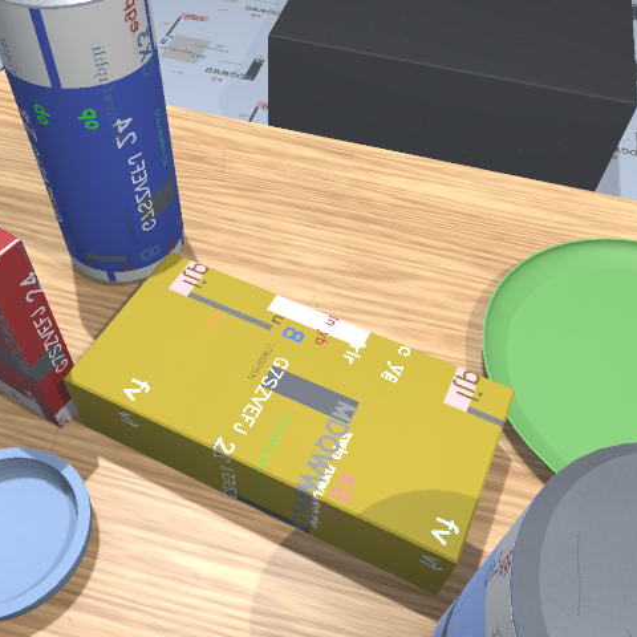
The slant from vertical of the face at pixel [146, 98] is 0°.
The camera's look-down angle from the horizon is 52°.
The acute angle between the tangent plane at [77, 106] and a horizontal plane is 90°.
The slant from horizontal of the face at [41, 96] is 90°.
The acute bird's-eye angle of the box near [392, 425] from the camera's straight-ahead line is 69°.
